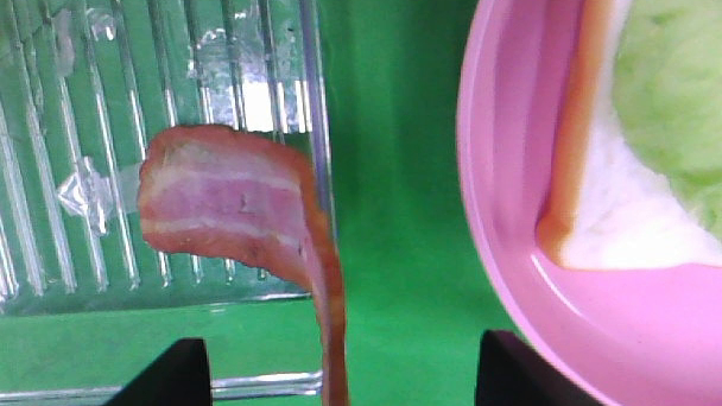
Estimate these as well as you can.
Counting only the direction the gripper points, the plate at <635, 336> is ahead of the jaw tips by 6.5cm.
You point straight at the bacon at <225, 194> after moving 3.5cm to the left and 1.5cm up.
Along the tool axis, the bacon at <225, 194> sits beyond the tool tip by 7.6cm.
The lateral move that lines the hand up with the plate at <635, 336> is 9.8cm to the right.
